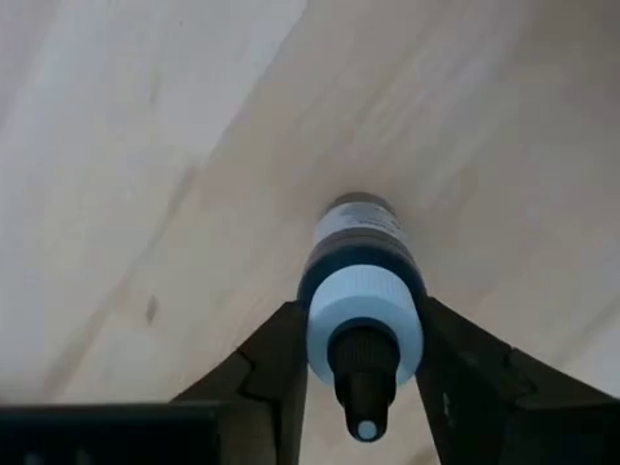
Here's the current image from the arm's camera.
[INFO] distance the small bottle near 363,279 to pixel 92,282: 178 millimetres.
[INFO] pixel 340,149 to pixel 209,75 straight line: 65 millimetres.
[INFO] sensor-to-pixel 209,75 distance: 183 millimetres.
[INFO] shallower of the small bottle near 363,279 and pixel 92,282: The small bottle near 363,279.
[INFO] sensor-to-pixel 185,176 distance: 197 millimetres.
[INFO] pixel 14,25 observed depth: 189 millimetres.
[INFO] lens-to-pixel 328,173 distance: 187 millimetres.
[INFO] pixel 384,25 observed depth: 167 millimetres.
